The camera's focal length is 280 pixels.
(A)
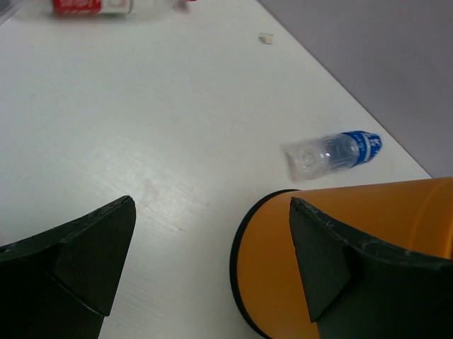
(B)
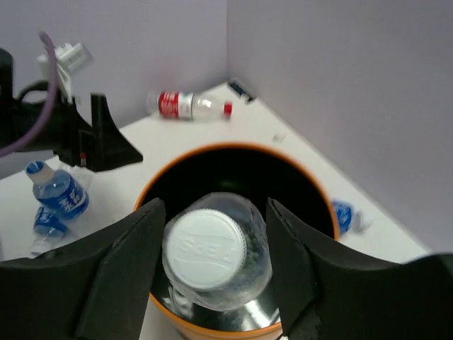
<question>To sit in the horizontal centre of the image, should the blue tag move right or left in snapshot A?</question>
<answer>left</answer>
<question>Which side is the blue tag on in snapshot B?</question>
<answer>left</answer>
